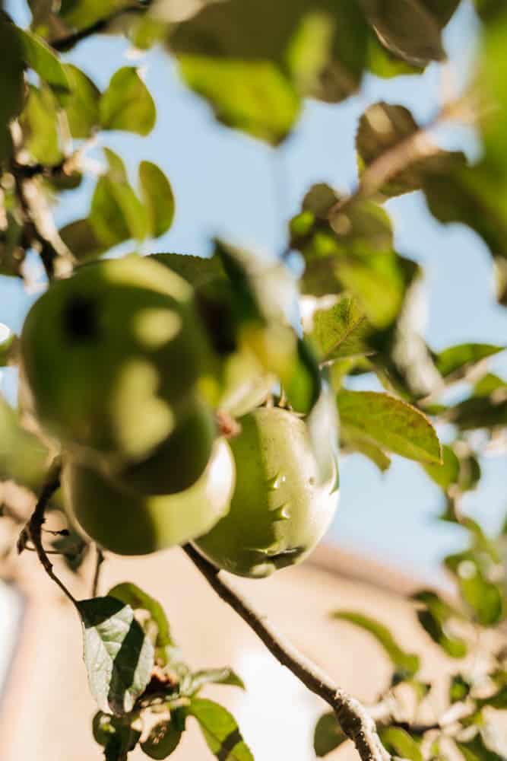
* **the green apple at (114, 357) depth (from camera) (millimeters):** 389
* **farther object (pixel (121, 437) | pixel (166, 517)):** pixel (166, 517)
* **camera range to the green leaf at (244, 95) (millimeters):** 362
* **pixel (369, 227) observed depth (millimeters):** 400
